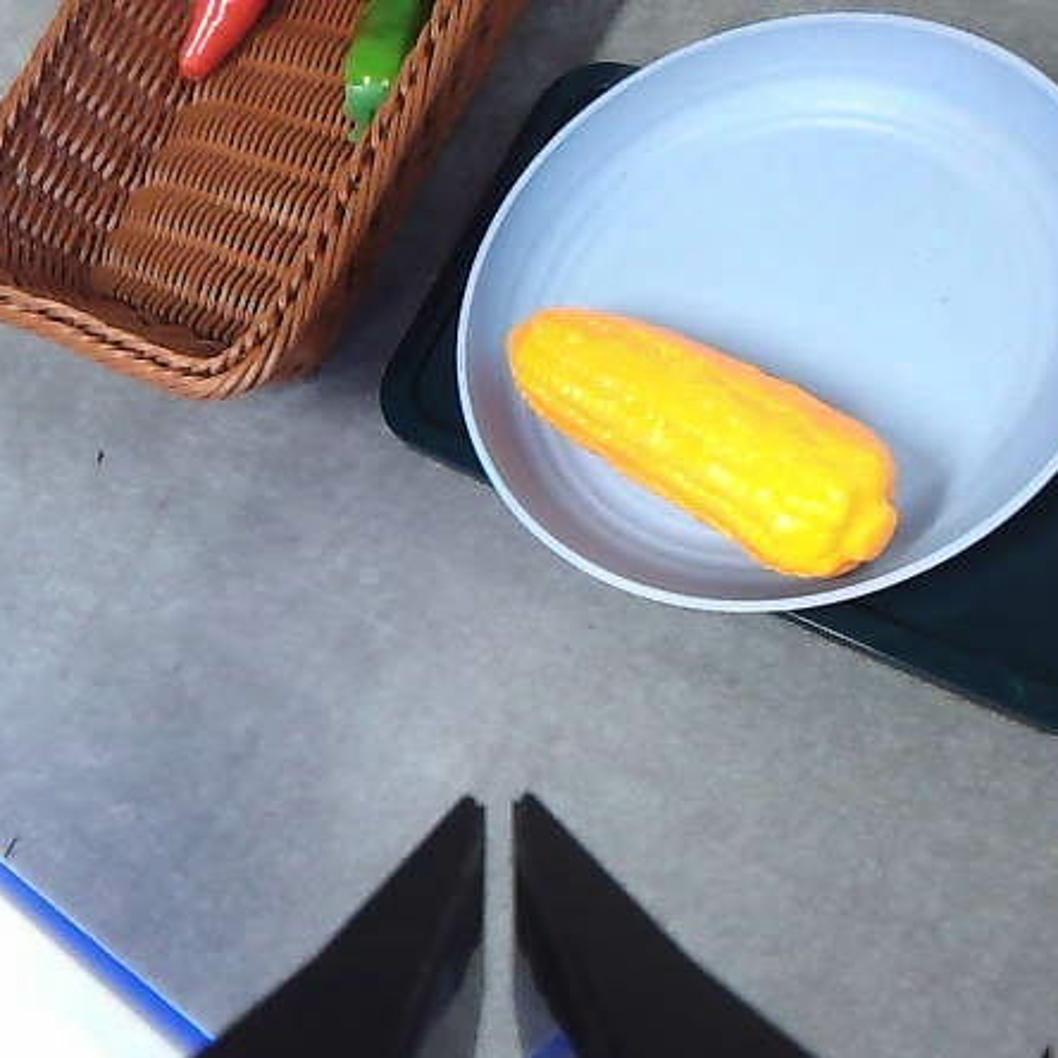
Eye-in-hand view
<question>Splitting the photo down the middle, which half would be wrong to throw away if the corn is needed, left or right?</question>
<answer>right</answer>
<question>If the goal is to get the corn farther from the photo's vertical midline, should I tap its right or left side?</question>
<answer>left</answer>
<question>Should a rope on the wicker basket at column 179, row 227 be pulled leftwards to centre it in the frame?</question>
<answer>no</answer>
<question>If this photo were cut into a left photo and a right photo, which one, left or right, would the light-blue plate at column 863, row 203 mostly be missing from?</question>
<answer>left</answer>
